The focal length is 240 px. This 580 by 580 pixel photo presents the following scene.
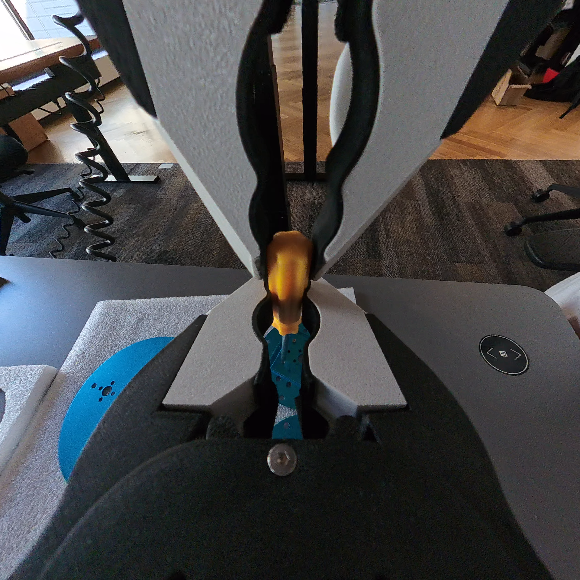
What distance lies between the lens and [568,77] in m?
2.083

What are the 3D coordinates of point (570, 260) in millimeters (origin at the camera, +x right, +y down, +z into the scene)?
(425, -45, 369)

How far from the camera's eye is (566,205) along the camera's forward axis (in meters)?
1.327

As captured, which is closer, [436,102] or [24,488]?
[436,102]

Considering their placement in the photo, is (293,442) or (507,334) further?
(507,334)

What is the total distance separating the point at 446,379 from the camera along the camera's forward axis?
19.5 cm

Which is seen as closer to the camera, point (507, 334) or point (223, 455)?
point (223, 455)

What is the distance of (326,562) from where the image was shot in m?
0.038

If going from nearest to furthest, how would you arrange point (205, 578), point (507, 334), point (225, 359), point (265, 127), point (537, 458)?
point (205, 578), point (225, 359), point (537, 458), point (507, 334), point (265, 127)

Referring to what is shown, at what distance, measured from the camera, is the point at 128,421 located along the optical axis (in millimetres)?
61

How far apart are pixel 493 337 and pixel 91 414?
0.344 meters

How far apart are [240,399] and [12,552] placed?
0.742ft

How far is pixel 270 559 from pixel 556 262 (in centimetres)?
53.8

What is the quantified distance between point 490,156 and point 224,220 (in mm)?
2312

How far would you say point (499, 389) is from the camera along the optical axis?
188 millimetres

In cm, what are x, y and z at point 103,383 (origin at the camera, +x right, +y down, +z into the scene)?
(-16.3, 8.2, 21.3)

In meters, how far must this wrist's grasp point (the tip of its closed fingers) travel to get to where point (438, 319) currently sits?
0.163

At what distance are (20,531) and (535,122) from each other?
10.321ft

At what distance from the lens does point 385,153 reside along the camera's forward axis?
0.060 meters

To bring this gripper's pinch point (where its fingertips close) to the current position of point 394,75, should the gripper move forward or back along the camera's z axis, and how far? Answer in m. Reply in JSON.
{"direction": "back", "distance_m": 0.104}

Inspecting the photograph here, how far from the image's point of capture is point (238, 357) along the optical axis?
0.078m

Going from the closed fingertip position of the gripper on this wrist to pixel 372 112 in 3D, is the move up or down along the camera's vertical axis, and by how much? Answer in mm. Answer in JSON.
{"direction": "up", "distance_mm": 25}

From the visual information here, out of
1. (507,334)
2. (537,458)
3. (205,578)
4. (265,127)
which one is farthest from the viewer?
(265,127)

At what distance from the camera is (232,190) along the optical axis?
6.6cm

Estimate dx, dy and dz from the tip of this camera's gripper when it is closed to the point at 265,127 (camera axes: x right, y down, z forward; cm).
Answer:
(-5.0, -32.3, 35.1)

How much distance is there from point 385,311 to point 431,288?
0.186 ft

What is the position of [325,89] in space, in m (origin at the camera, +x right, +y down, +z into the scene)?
(0.410, -2.296, 2.788)
